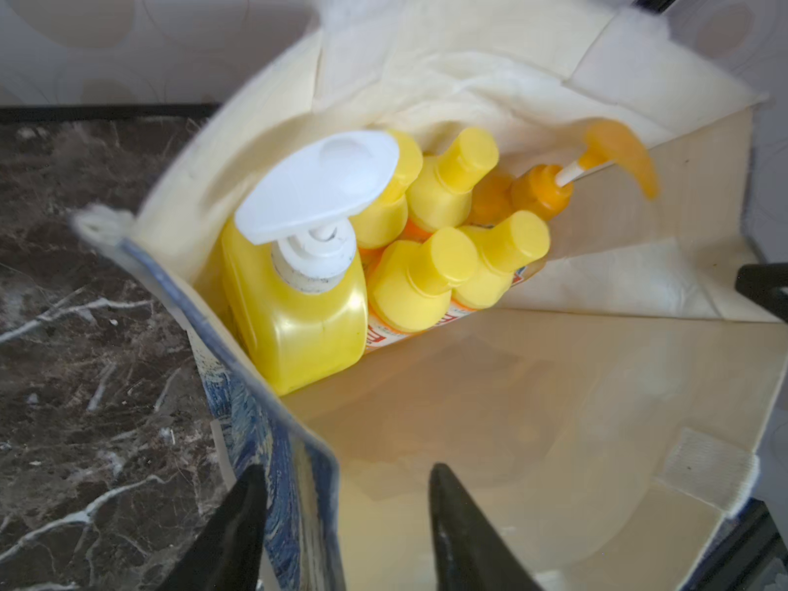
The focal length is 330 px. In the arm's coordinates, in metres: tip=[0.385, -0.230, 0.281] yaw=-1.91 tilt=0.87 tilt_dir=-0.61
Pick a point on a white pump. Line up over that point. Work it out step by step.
White pump: at (302, 316)
Where the gripper would land: (267, 445)
Error right in the picture ≈ -0.007 m (measured in the arm's xy plane; from this camera angle, the point appears right of the landing spot)
Error up in the picture ≈ 0.059 m
Picture right, in the arm's axes = (cos(yaw), sin(yaw)) = (cos(-1.91), sin(-1.91)) = (-0.333, -0.943)
Picture up, in the arm's axes = (-sin(yaw), cos(yaw)) = (0.943, -0.333)
Move = error right * picture right + error up * picture up = -0.007 * (-0.333, -0.943) + 0.059 * (0.943, -0.333) = (0.058, -0.013) m
New position = tip + move = (0.385, -0.230) + (0.058, -0.013) = (0.443, -0.243) m
Length of the move = sqrt(0.058^2 + (-0.013)^2) = 0.059 m
Lined up before moving (within 0.02 m)? 0.059 >= 0.02, so no
